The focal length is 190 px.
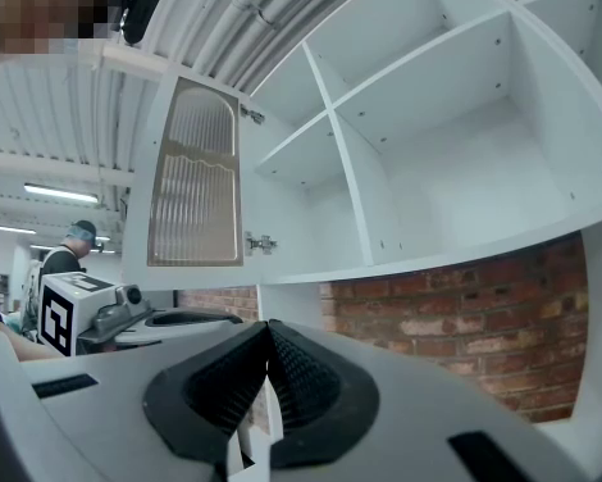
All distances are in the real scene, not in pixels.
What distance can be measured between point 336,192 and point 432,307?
0.432 meters

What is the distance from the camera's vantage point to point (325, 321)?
0.695 meters

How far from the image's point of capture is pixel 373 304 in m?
0.590

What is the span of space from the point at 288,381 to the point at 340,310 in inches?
24.25

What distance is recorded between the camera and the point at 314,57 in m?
0.391

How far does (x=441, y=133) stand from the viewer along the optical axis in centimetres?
39.9

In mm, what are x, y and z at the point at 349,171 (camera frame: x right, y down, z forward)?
(84, -117, 317)

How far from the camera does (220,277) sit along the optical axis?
0.400 metres

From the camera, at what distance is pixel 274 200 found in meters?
0.555

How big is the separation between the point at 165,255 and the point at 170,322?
21.6 cm

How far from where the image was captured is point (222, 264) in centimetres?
40.8

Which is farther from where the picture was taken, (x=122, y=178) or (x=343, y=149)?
(x=122, y=178)

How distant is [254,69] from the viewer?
0.919 m

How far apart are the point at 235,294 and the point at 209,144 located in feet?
3.011

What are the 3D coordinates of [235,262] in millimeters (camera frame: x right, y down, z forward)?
(-152, 51, 431)

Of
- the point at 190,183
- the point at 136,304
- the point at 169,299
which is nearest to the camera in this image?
the point at 136,304

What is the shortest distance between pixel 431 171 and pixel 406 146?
93mm

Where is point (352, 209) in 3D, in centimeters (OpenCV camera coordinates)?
(15.7, -9.2, 57.4)

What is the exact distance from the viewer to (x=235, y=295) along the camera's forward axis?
1.120 metres

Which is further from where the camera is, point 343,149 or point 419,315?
point 419,315

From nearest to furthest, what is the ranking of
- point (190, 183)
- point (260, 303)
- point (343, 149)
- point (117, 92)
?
point (343, 149) < point (190, 183) < point (260, 303) < point (117, 92)

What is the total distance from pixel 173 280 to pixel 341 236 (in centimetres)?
46.8

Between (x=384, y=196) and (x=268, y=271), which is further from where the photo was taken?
(x=268, y=271)
